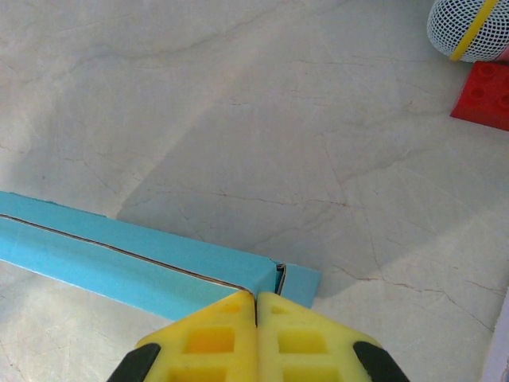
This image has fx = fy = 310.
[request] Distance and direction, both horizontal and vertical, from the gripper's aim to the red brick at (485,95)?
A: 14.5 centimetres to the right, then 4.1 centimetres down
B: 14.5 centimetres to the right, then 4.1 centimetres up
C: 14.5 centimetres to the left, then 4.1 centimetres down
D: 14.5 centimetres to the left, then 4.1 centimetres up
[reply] B
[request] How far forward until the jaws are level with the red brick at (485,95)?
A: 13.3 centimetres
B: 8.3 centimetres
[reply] A
